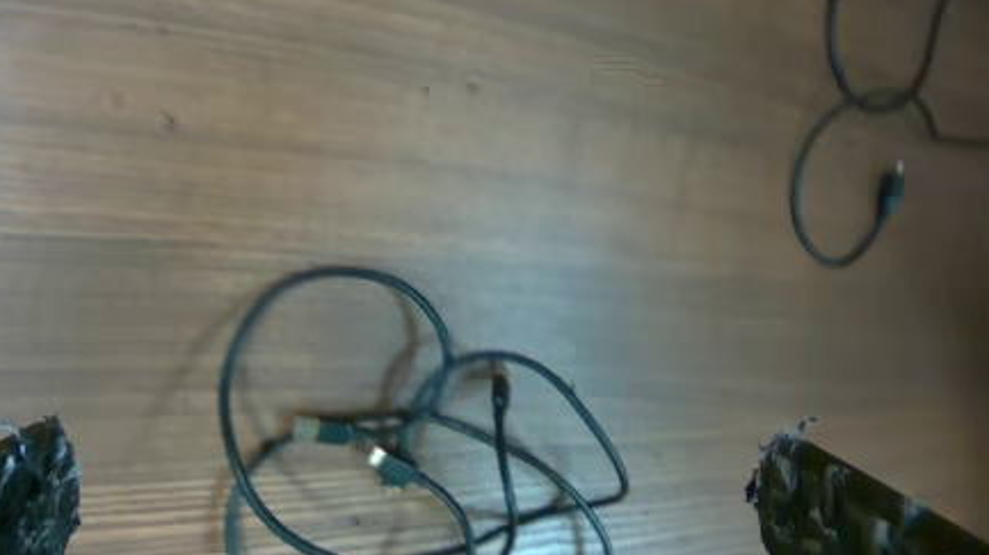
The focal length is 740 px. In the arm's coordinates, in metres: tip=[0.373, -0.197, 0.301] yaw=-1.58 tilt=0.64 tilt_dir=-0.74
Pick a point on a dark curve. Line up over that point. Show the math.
Dark curve: pixel (380, 430)
Spot straight below the gripper: (151, 274)
Offset right in the image: about 0.124 m
Offset up in the image: about -0.093 m
Image right, in the arm's axes = (cos(yaw), sin(yaw)) = (cos(-1.58), sin(-1.58)) = (-0.009, -1.000)
Image up, in the arm's axes = (-sin(yaw), cos(yaw)) = (1.000, -0.009)
Move = offset right * image right + offset up * image up = 0.124 * (-0.009, -1.000) + (-0.093) * (1.000, -0.009) = (-0.094, -0.123) m
New position = tip + move = (0.373, -0.197) + (-0.094, -0.123) = (0.279, -0.320) m
Length of the move = sqrt((-0.094)^2 + (-0.123)^2) = 0.155 m
Lined up to begin with (within 0.02 m)? 0.155 >= 0.02, so no
